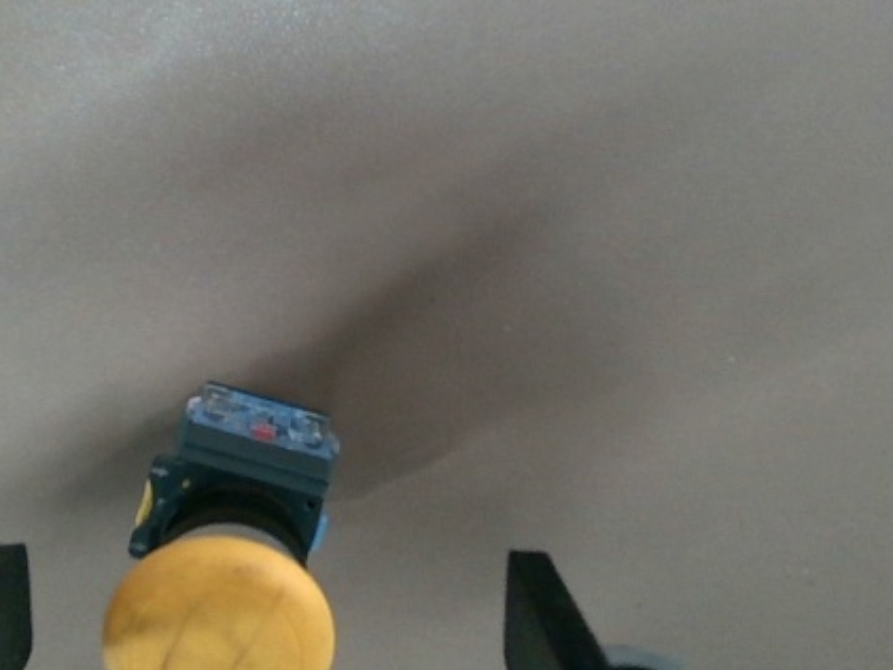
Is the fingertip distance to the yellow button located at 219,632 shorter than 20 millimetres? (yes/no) no
